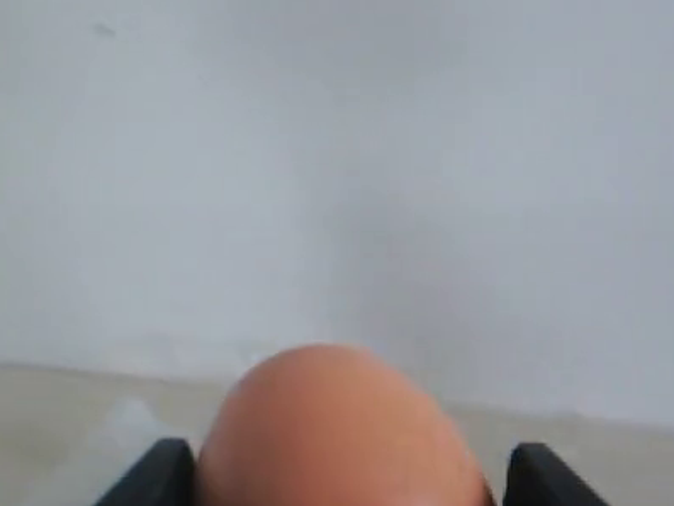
1. farther from camera: the surface at (635, 337) or the surface at (595, 101)?
Of the surface at (635, 337) and the surface at (595, 101), the camera is farther from the surface at (635, 337).
2. I want to know how far the surface at (14, 124) is from the surface at (595, 101).
The surface at (595, 101) lies at a distance from the surface at (14, 124) of about 40 centimeters.
3. The surface at (14, 124) — depth?
The surface at (14, 124) lies at roughly 60 centimeters from the camera.
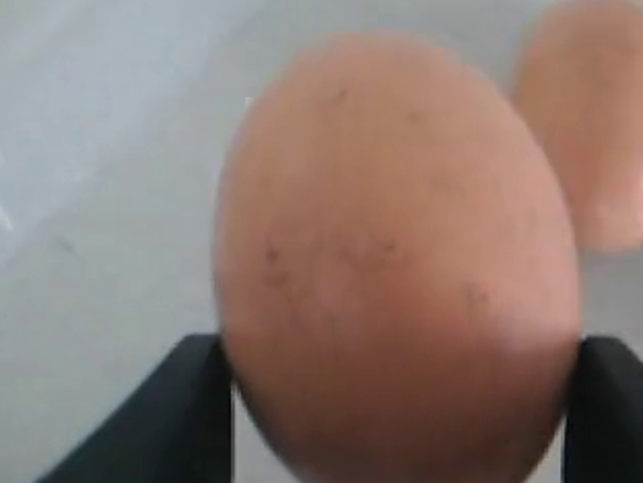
4. farther from camera: the surface at (277, 25) or the surface at (530, 287)?
Of the surface at (277, 25) and the surface at (530, 287), the camera is farther from the surface at (277, 25).
5. I want to know how far the surface at (205, 279) is from the surface at (277, 25).
The surface at (277, 25) lies at a distance from the surface at (205, 279) of about 7 centimeters.
6. The surface at (225, 446) — depth?
The surface at (225, 446) lies at roughly 12 centimeters from the camera.
